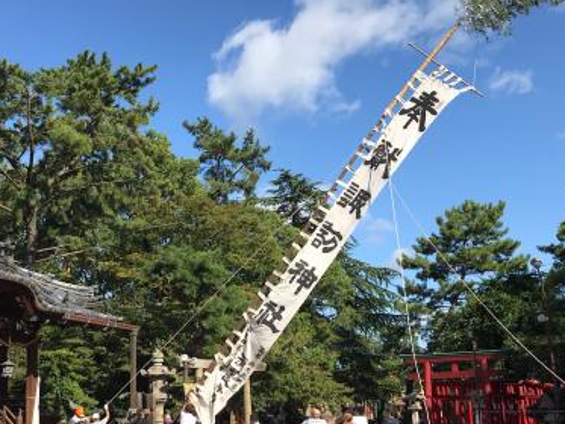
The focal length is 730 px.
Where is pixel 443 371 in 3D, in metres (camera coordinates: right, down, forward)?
(4.62, 4.61, 21.08)

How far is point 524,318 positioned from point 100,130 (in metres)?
18.9

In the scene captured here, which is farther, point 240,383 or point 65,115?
point 65,115

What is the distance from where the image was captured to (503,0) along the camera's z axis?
11752 millimetres

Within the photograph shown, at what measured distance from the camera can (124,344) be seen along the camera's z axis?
26.1 m

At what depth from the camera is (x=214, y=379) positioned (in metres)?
12.9

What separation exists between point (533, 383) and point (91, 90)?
22.0 metres

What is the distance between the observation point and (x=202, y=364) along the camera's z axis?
14146mm

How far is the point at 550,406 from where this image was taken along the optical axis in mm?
18221

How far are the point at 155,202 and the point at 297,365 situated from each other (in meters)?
9.27

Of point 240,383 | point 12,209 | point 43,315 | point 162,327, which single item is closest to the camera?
point 240,383

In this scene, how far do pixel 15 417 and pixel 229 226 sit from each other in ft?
38.0

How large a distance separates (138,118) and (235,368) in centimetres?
2226

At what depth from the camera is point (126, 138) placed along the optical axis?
31986 millimetres

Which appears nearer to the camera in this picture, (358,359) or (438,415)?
(438,415)

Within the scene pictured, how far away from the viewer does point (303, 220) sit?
37.5 metres

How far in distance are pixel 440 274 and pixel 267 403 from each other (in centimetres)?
1305

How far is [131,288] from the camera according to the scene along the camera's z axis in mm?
26933

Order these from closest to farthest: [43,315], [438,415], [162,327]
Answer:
[43,315]
[438,415]
[162,327]

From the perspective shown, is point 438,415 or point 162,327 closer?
point 438,415

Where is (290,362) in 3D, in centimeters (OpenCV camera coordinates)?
(25, 499, 2395)

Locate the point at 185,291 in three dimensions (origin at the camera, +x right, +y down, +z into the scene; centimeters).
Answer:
(-305, 250, 2275)

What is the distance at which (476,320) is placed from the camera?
89.6 feet
